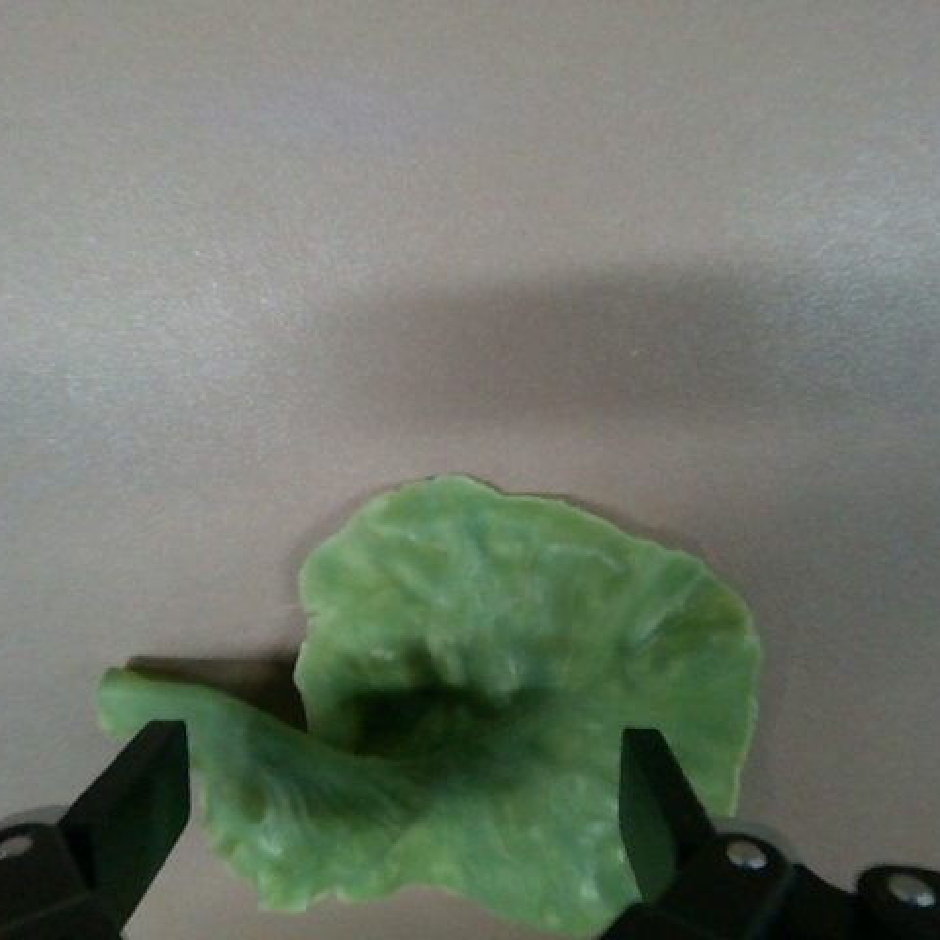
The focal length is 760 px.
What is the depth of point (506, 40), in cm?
15.4
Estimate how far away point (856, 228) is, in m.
0.160
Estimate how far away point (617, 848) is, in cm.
17.9
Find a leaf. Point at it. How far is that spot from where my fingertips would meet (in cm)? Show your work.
Where the fingertips would meet: pixel (405, 765), depth ≈ 16.4 cm
Leaf: pixel (504, 723), depth ≈ 17.1 cm
Forward = object depth - fingertip depth = 17.1 - 16.4 = 0.7 cm
Right of the fingertips ≈ 2.2 cm
Down from the fingertips ≈ -0.7 cm
Straight-line distance = √(forward² + right² + down²) = √(0.7² + 2.2² + (-0.7)²) = 2.4 cm
